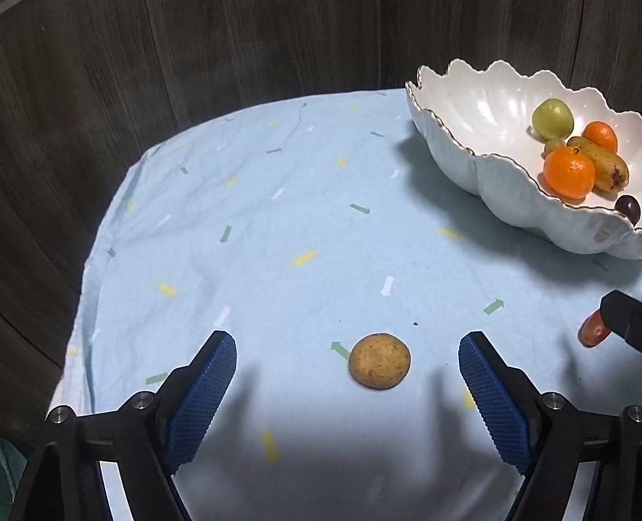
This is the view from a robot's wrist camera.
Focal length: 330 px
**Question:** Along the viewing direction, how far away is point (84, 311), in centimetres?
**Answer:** 18.0 cm

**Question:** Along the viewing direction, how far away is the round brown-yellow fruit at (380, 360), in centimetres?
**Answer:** 13.5 cm

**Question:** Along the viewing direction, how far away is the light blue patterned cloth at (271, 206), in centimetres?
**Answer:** 24.0 cm

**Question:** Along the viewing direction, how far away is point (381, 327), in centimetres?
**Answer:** 16.7 cm

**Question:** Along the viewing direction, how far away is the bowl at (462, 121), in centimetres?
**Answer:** 28.0 cm

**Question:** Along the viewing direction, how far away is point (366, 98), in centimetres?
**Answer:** 37.0 cm

